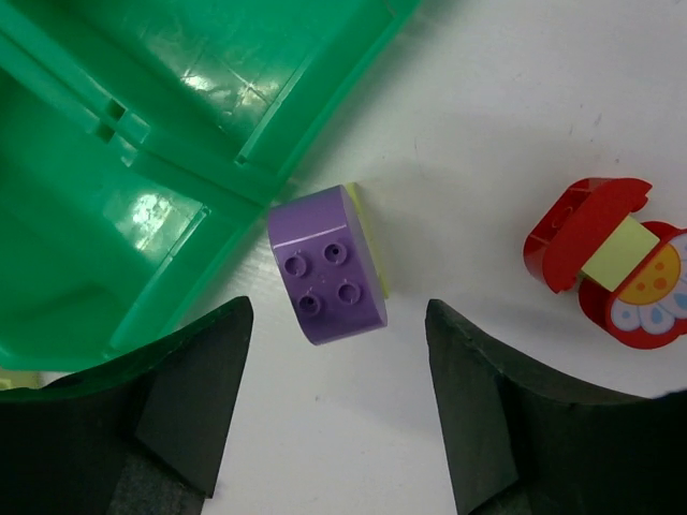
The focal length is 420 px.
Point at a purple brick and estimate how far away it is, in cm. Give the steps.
Pixel: (327, 281)
Opposite edges: (303, 197), (349, 336)
Size in pixels = sqrt((349 - 303)**2 + (336 - 197)**2) = 146 px
Real size ~ 5.9 cm
Depth = focal length * real size / size in pixels = 420 * 5.9 / 146 = 17.0 cm
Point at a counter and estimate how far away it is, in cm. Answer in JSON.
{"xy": [516, 107], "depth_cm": 21.8}
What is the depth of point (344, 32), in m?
0.178
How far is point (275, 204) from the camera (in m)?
0.241
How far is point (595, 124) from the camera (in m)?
0.216
